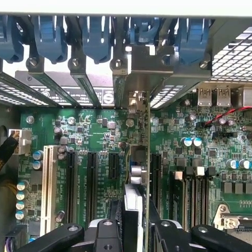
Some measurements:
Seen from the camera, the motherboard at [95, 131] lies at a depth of 8.1 inches.
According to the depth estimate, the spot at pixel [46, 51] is 3.5 inches from the camera.
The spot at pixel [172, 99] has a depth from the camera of 6.1 inches.
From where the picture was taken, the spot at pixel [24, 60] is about 3.9 inches away.
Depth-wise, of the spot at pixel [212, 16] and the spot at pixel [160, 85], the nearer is the spot at pixel [212, 16].
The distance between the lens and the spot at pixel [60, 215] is 7.6 inches.
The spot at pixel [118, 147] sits 8.1 inches from the camera.
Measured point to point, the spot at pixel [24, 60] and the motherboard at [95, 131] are 4.6 inches apart.
